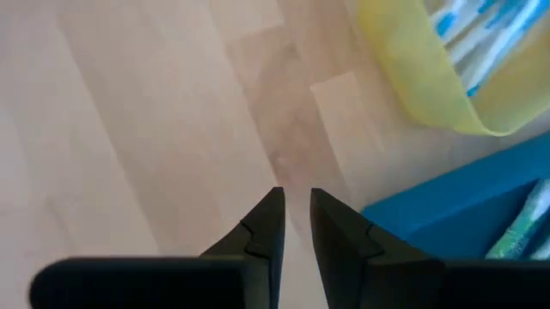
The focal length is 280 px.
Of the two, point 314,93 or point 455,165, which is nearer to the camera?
point 314,93

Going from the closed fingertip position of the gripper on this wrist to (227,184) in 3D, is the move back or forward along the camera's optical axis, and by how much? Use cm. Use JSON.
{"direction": "forward", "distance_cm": 8.7}

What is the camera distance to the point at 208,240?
0.196 metres

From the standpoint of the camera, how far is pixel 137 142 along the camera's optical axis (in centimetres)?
18.5

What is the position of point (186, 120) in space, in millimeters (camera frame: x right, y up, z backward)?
(-59, 23, -190)

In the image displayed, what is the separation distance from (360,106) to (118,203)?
18.5cm

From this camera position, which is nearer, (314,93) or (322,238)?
(322,238)

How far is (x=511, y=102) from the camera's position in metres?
0.175

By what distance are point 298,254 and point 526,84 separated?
0.192 meters

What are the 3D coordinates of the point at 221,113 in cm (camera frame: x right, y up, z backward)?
(-3.6, 2.8, -19.4)

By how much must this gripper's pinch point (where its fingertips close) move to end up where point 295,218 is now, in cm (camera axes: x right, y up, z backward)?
(0.6, -2.9, -9.7)

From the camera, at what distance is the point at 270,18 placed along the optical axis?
19.7cm

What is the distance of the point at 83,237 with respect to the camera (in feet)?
0.595

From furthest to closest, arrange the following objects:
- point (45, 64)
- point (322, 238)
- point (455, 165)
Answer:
point (455, 165), point (45, 64), point (322, 238)

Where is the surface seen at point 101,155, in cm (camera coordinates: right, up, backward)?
(-11.2, -0.1, -18.1)

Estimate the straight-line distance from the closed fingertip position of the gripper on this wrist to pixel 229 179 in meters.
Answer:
0.097

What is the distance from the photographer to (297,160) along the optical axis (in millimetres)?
205

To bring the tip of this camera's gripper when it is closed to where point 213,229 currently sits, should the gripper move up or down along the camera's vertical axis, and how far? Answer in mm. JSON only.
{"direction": "down", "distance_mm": 35}

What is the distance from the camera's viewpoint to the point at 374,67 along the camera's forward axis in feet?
0.696

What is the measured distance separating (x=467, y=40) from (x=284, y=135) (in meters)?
0.134

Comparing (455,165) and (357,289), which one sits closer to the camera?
(357,289)

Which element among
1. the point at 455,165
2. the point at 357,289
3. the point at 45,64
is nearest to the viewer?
the point at 357,289

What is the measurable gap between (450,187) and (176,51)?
0.209m

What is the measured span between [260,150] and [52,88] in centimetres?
13.8

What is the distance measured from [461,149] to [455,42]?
9.2cm

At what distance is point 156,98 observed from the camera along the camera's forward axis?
0.610 ft

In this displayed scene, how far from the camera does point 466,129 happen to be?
16.3cm
